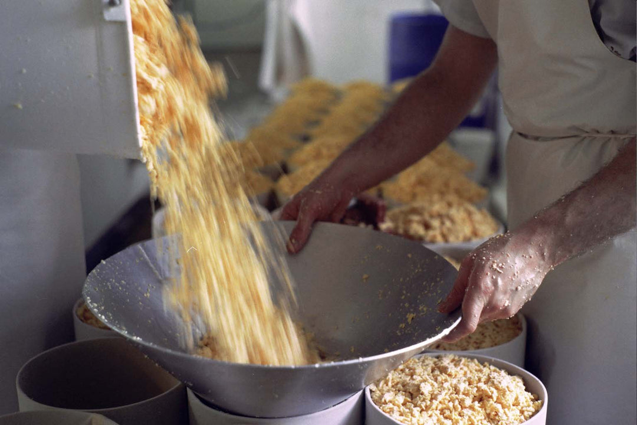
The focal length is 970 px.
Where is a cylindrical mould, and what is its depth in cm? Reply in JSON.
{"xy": [498, 351], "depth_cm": 132.6}
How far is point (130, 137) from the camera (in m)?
1.078
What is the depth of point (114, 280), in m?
1.170
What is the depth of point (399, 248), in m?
1.277
